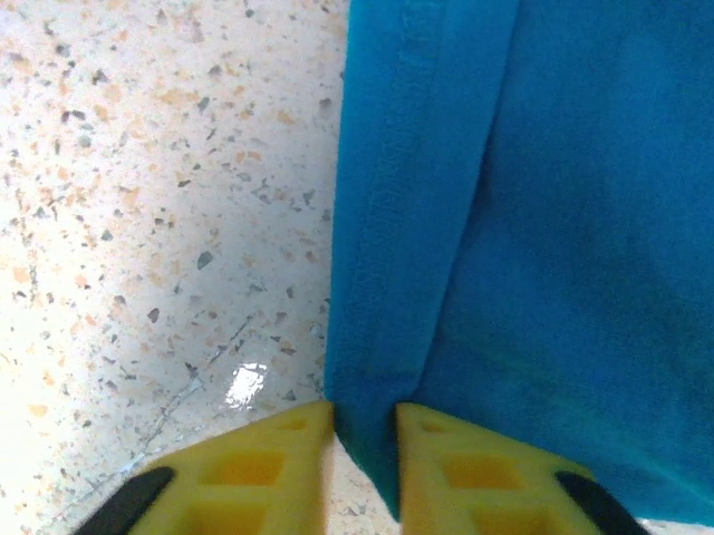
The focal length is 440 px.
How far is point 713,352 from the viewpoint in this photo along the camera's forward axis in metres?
0.08

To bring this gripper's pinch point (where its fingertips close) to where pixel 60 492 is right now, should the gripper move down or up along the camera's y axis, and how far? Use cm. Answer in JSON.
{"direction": "down", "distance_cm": 2.5}

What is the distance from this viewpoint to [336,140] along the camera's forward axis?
3.45 inches

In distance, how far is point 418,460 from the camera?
0.07 m

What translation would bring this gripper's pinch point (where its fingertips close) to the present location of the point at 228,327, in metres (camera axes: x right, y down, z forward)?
(-0.030, -0.021, 0.005)

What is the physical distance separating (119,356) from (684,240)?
12.0 centimetres

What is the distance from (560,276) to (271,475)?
6.3cm

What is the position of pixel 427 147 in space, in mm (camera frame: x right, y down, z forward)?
(12, -21, 76)

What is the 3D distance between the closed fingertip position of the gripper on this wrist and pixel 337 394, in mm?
12

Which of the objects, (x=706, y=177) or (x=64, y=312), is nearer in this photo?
(x=706, y=177)

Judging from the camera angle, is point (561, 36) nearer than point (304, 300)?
Yes

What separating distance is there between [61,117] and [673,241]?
125 millimetres

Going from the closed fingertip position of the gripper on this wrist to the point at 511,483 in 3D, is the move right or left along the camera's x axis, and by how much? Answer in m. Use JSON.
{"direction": "right", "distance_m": 0.022}

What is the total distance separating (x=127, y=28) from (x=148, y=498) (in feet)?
0.29

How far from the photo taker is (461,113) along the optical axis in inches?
2.97

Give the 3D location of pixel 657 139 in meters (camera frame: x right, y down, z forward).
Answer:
(0.052, -0.022, 0.074)

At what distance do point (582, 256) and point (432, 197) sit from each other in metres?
0.03

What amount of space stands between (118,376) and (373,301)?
68 millimetres

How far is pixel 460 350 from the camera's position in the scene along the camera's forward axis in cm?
8.8

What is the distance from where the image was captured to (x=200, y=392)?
102mm

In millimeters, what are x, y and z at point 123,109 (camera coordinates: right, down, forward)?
(-50, -34, 92)

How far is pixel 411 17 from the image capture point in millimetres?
73

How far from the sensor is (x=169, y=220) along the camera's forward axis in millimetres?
95

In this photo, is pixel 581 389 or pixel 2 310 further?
pixel 2 310

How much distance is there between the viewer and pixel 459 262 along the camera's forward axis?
0.276 ft
